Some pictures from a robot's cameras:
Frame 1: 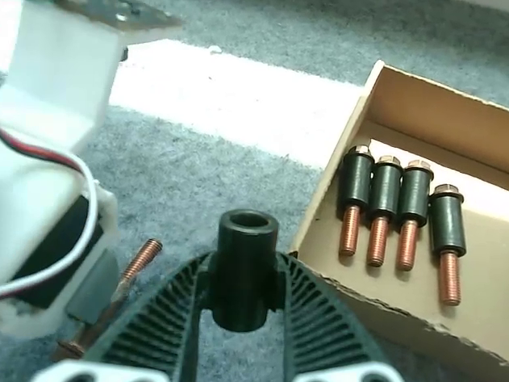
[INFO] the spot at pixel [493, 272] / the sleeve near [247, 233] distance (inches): 7.4
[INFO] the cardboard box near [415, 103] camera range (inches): 9.8
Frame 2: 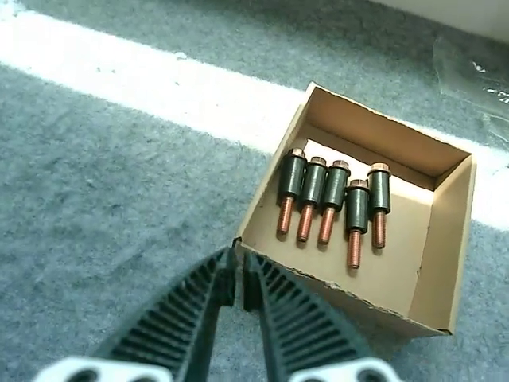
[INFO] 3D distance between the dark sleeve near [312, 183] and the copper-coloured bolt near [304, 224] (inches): 1.4
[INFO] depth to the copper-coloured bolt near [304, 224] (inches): 11.3
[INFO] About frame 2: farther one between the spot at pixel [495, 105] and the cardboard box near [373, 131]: spot at pixel [495, 105]
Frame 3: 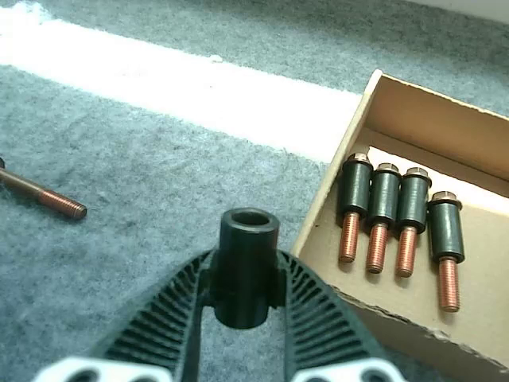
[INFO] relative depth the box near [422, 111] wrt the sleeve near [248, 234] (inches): 5.4
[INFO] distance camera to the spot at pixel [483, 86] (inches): 12.7
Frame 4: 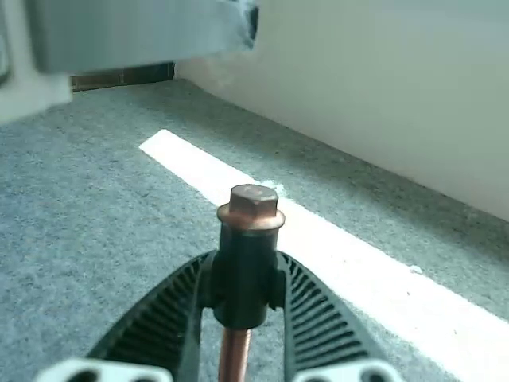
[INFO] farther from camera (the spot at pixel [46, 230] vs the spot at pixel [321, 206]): spot at pixel [321, 206]
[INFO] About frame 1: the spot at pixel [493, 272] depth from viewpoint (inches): 8.6
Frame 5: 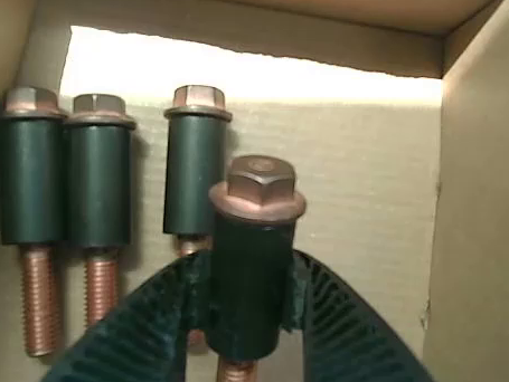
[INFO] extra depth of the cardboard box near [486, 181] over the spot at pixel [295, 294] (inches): 1.2
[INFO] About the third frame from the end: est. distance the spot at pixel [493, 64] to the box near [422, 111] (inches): 6.3
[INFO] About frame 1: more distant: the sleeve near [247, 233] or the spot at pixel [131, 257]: spot at pixel [131, 257]
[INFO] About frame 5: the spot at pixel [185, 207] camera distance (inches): 5.8
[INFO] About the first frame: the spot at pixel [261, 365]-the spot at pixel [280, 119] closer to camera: spot at pixel [261, 365]
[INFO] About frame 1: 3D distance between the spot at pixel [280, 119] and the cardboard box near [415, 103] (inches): 3.7
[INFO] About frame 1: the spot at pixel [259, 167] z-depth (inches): 9.8
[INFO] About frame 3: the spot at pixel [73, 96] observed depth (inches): 10.8
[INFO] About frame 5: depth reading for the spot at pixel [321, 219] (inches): 6.6
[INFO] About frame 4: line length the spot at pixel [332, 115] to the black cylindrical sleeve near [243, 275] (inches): 18.4
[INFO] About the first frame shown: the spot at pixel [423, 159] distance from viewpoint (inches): 10.2
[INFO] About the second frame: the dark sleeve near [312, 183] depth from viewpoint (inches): 11.7
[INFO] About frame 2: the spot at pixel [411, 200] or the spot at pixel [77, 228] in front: spot at pixel [77, 228]
